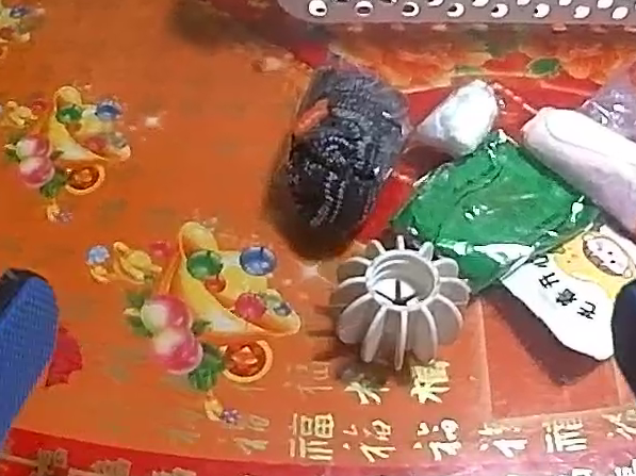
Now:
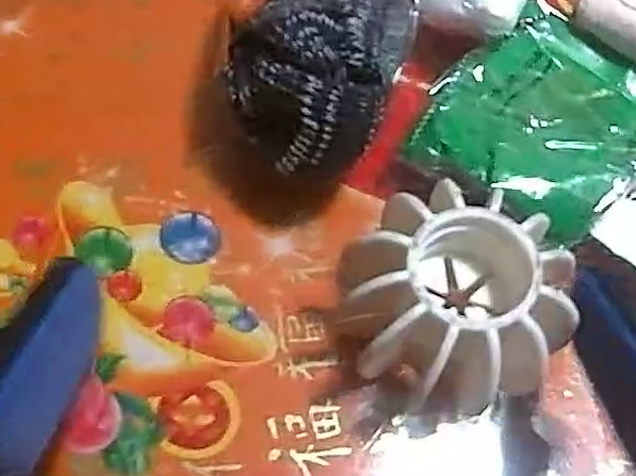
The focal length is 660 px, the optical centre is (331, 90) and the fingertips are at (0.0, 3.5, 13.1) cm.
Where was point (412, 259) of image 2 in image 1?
[369, 273]
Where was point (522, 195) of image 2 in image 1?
[451, 251]
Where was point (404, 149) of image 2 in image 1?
[391, 221]
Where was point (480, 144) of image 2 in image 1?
[435, 221]
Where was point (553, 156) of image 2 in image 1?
[480, 231]
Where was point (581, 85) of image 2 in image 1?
[516, 190]
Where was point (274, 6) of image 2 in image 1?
[316, 131]
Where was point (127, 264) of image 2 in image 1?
[218, 272]
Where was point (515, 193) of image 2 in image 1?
[446, 249]
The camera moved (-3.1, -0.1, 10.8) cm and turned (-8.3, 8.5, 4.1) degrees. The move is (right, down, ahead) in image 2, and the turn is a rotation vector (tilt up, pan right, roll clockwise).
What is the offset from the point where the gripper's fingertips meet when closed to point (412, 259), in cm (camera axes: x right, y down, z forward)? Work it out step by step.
Same point in image 1: (369, 273)
Lens distortion: small
Without the rotation = (369, 273) rotated by (8.3, -8.5, -4.1) degrees = (280, 174)
Parallax in x = 280 - 412 = -132 px
Pixels from centre = 280 - 331 = -51 px
Depth = (focal length * move right - pixels from centre * move ahead) / parallax = (660 * (-3.1) - (-51) * 10.8) / (-132) = (-2046 - (-550.8)) / (-132) = -1495.2 / (-132) = 11.3 cm
Right of the camera = (x - centre x) * depth / focal length = (412 - 331) * 11.3 / 660 = 1.4 cm
Down from the camera = (y - centre y) * depth / focal length = (259 - 90) * 11.3 / 660 = 2.9 cm
Offset = (right, down, depth) - fingertips = (1.4, 2.9, 11.3) - (0.0, 3.5, 13.1) = (1.4, -0.6, -1.8) cm
Would the fingertips close on that exact spot? yes
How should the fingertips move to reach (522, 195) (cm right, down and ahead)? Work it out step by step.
Same point in image 1: (451, 251)
Lens distortion: small
Without the rotation = (451, 251) rotated by (8.3, -8.5, -4.1) degrees = (357, 145)
Parallax in x = 357 - 522 = -165 px
Pixels from centre = 357 - 331 = 26 px
Depth = (focal length * move right - pixels from centre * move ahead) / parallax = (660 * (-3.1) - 26 * 10.8) / (-165) = (-2046 - 280.8) / (-165) = -2326.8 / (-165) = 14.1 cm
Right of the camera ≈ 4.3 cm
Down from the camera ≈ 2.3 cm
Offset = (right, down, depth) - fingertips = (4.3, 2.3, 14.1) - (0.0, 3.5, 13.1) = (4.3, -1.2, 1.0) cm
Would the fingertips close on that exact spot? maybe
